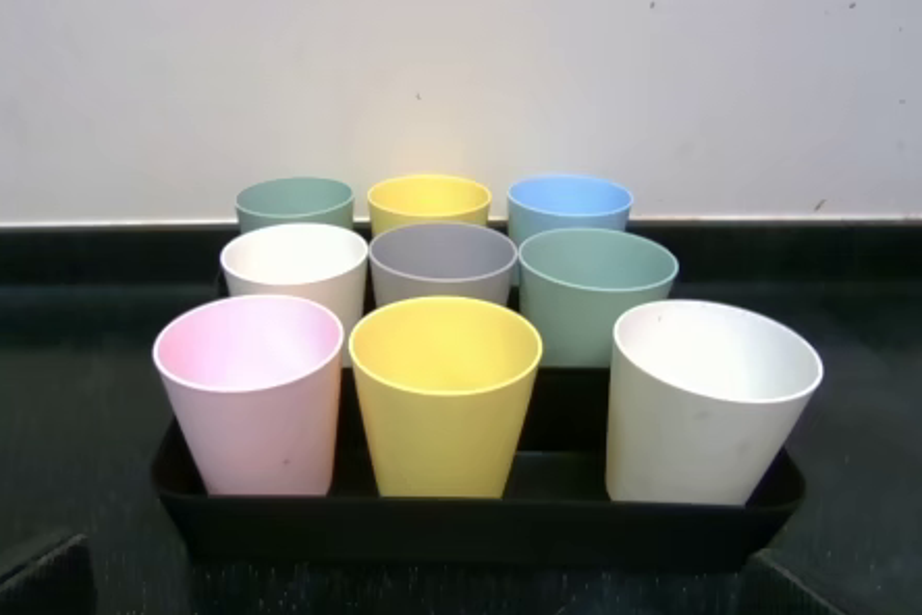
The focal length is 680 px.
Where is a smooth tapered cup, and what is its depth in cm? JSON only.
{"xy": [713, 372], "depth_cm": 28.2}
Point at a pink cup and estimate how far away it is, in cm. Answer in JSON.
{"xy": [248, 362], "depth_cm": 30.1}
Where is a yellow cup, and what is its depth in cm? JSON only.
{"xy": [445, 350], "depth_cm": 30.2}
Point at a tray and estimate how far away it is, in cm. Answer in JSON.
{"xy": [555, 526], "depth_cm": 26.5}
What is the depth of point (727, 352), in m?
0.277
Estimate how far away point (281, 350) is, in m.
0.300
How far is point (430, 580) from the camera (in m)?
0.280
